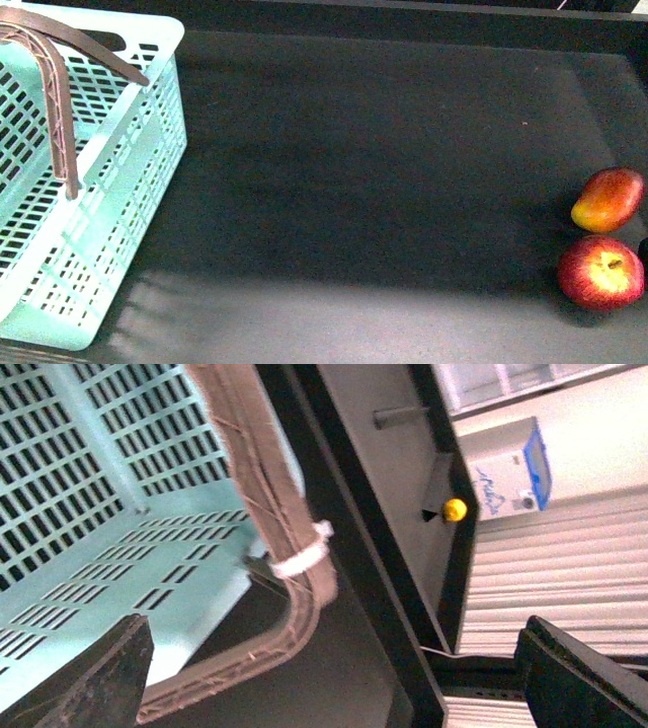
**Question:** What's the approach distance from the fingertips to the brown handle @ (255, 485), in mm?
**Answer:** 102

**Question:** In the left-right direction, how far is the brown handle @ (255, 485) from the fingers, in mm? Positive means right.
**Answer:** -23

